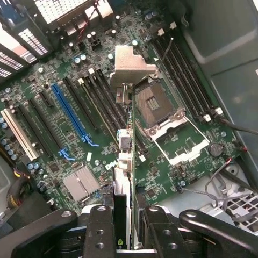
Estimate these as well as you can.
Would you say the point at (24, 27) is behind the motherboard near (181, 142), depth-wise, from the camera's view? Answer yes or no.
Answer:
No.
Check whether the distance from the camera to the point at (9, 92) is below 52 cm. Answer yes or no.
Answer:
Yes.
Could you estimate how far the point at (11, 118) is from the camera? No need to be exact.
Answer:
Estimated at 30 cm.
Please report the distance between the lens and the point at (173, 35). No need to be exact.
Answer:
About 33 cm.
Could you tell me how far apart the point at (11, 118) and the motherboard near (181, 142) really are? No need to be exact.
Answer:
About 26 cm apart.
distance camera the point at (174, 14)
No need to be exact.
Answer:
About 32 cm.
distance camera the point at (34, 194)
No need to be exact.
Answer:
Looks like 28 cm.
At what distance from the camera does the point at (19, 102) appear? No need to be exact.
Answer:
About 31 cm from the camera.
